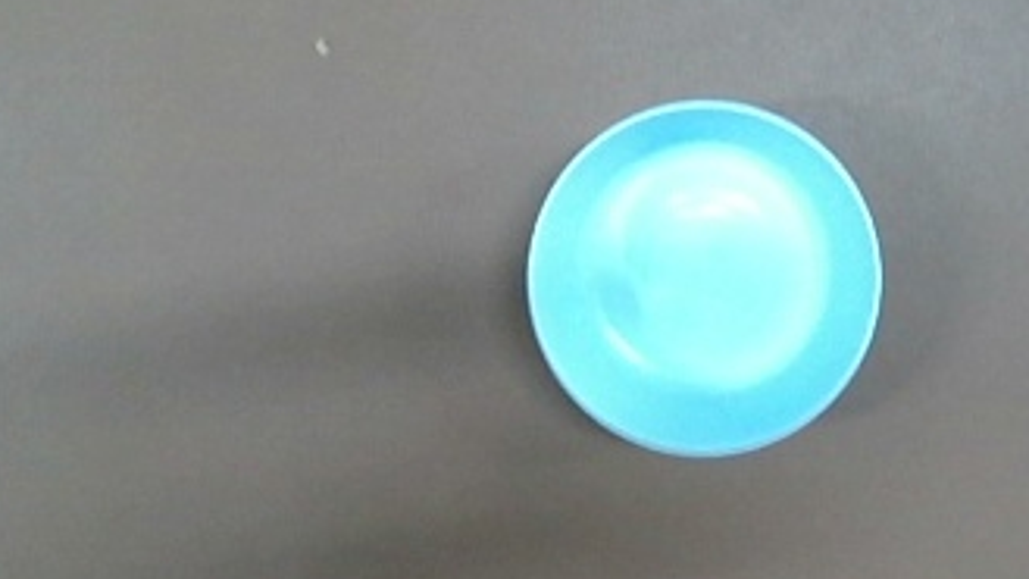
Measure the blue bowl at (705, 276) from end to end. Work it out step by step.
Actual span ≈ 12.5 cm
Opposite edges: (527, 278), (883, 278)
Span in pixels = 883 − 527 = 356 px
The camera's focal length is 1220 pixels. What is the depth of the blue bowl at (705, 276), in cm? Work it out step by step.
Depth = focal length × actual span / span in pixels = 1220 × 12.5 / 356 = 42.8 cm
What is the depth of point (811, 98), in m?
0.44
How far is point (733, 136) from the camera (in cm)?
43.5
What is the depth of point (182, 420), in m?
0.47
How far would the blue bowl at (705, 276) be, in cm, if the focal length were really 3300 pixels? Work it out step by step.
Depth = focal length × actual span / span in pixels = 3300 × 12.5 / 356 = 115.9 cm
